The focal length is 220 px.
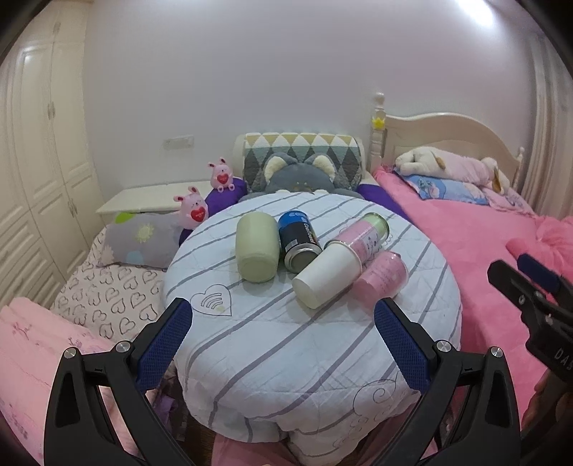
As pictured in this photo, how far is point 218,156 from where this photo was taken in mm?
1340

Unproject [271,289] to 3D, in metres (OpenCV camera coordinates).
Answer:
(-0.015, 0.081, 0.333)

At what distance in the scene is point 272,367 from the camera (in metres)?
0.225

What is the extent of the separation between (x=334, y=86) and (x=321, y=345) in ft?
4.313

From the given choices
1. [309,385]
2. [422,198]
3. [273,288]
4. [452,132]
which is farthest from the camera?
[452,132]

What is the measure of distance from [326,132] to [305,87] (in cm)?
31.0

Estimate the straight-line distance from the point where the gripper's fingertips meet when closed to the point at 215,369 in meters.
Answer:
0.174

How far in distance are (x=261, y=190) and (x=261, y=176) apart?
75 mm

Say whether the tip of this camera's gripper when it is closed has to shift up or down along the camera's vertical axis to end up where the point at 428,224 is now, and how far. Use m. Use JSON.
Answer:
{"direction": "up", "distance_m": 0.080}

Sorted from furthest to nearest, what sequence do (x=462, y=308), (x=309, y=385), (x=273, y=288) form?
(x=462, y=308)
(x=273, y=288)
(x=309, y=385)

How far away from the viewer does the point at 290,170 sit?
3.470ft

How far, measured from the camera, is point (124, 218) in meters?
1.078

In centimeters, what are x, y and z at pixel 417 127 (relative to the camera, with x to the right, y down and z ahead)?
(88.1, -70.4, 110.6)

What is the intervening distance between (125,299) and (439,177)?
70.58 inches

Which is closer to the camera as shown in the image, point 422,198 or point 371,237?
point 371,237

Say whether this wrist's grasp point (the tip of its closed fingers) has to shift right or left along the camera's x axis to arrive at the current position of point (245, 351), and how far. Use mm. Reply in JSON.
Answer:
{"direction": "left", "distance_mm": 44}

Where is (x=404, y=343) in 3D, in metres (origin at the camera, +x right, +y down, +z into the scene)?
(0.051, 0.045, 0.074)

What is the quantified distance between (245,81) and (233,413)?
142.3 cm

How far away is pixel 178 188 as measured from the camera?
1.380 m

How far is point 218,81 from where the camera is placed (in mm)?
1055

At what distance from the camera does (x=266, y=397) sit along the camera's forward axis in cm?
20.0

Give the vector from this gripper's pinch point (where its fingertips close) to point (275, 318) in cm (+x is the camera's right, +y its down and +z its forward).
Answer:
(-0.8, 7.8, 15.5)

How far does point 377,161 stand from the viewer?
126.7cm

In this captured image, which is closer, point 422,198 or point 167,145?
point 422,198

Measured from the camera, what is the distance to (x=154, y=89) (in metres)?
1.048

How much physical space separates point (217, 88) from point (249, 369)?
139.8cm

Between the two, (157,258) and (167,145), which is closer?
(157,258)
